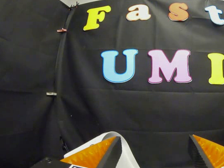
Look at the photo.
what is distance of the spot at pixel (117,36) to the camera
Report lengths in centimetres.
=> 116.3 centimetres
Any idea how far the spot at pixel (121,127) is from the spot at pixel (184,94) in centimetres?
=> 56.5 centimetres
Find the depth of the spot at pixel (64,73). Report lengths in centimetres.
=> 121.7 centimetres
